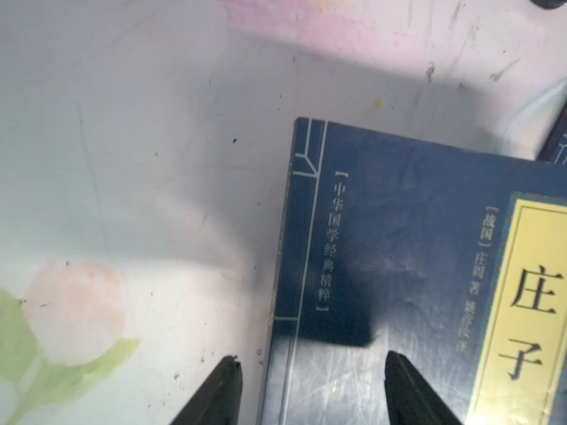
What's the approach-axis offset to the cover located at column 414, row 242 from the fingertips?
About 0.8 in, forward only.
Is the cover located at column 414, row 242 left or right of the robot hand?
Right.
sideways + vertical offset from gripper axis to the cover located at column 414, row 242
You'd move 1.5 in to the right and 1.3 in up.
